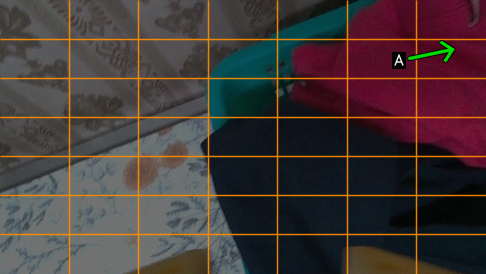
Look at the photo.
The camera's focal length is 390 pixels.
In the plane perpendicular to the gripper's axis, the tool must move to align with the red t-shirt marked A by 114 millimetres to the right and 7 millimetres up.
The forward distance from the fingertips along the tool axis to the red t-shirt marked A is 173 millimetres.
